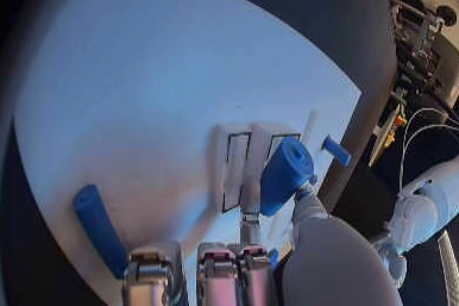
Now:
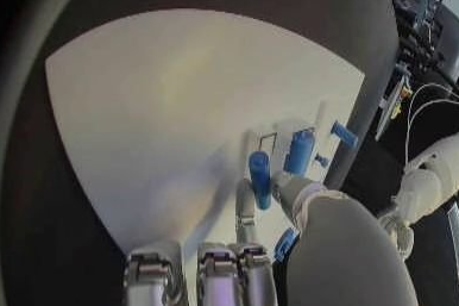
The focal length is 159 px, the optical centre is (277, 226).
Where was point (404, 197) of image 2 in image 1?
[398, 223]
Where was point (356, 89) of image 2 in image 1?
[351, 105]
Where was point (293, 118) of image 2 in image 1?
[276, 122]
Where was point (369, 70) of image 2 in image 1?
[366, 87]
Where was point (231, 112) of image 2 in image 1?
[194, 100]
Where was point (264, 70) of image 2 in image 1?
[240, 56]
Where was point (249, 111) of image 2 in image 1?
[218, 102]
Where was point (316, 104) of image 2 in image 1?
[306, 111]
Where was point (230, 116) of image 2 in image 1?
[192, 104]
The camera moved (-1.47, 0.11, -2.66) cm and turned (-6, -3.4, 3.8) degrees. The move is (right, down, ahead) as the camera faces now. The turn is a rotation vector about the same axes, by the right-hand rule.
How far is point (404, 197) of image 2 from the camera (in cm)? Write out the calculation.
Match in image 1: (398, 223)
Lens distortion: too large to triangulate
Depth ≈ 30.2 cm
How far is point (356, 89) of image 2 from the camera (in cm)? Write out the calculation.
Match in image 1: (351, 105)
Lens distortion: too large to triangulate
Depth ≈ 23.3 cm
